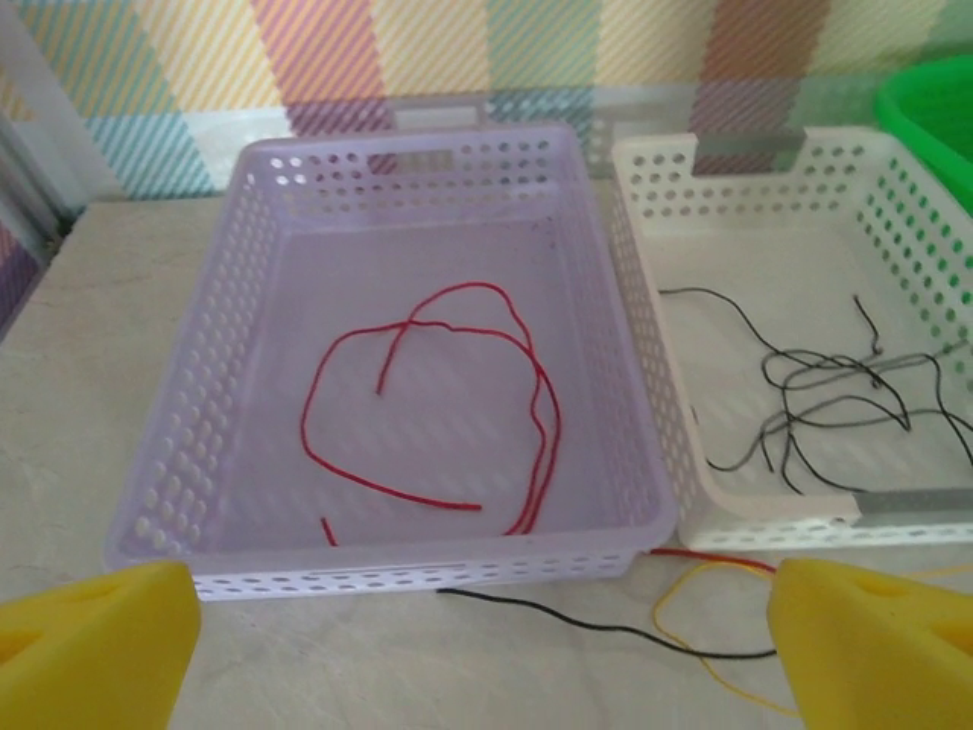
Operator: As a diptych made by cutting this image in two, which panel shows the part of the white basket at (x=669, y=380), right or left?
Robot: Right.
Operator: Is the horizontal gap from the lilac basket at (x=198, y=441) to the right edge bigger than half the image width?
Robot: Yes.
